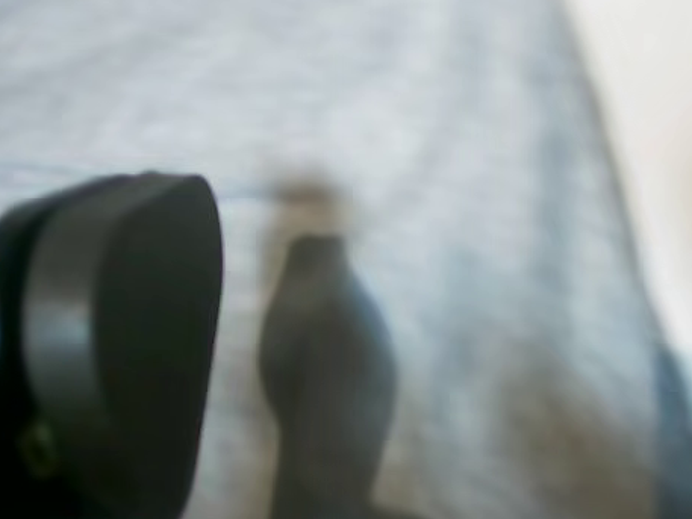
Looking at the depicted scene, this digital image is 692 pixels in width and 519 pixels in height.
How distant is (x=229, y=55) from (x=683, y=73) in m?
0.09

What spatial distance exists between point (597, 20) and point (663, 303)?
0.158 ft

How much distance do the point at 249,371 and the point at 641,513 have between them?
0.254 ft

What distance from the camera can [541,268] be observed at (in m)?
0.14

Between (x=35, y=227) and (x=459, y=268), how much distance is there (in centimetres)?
7.9

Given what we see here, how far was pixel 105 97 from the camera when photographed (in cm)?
17.8

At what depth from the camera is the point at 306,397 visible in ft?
0.52

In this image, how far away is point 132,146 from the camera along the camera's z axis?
176mm

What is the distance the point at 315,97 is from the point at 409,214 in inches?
1.13

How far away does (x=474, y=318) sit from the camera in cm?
14.4

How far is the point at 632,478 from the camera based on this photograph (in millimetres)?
132

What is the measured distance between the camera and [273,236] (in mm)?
162

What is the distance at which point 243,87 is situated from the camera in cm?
16.5

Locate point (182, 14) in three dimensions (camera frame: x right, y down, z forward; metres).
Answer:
(-0.031, -0.048, 0.171)

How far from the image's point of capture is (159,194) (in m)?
0.09

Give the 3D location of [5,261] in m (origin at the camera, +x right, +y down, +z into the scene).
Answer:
(-0.030, 0.000, 0.080)

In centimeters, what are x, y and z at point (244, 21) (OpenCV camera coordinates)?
(-1.8, -4.5, 16.5)

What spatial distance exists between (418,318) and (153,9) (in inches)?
3.25
